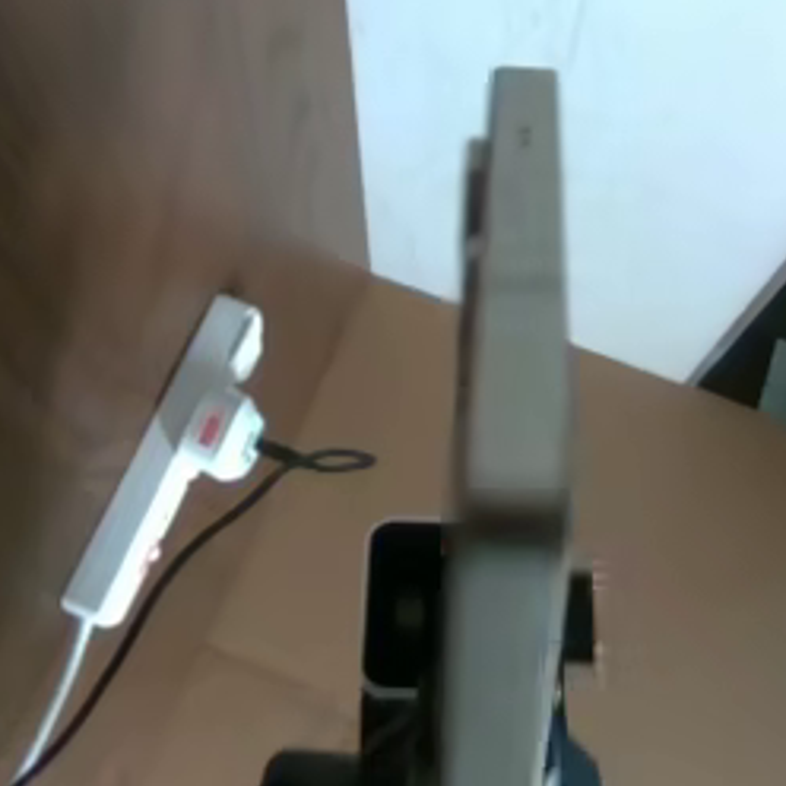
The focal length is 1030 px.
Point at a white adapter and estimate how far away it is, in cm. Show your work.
Location: (204, 426)
Edges: (109, 625), (262, 318)
Size in the image = sqrt((262 - 109)^2 + (625 - 318)^2) = 343 px
Actual size: about 20.1 cm
Distance from the camera = focal length * actual size / size in the image = 1030 * 20.1 / 343 = 60.4 cm
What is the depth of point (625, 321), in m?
0.991
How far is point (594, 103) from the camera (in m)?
0.698
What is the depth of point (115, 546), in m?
0.581
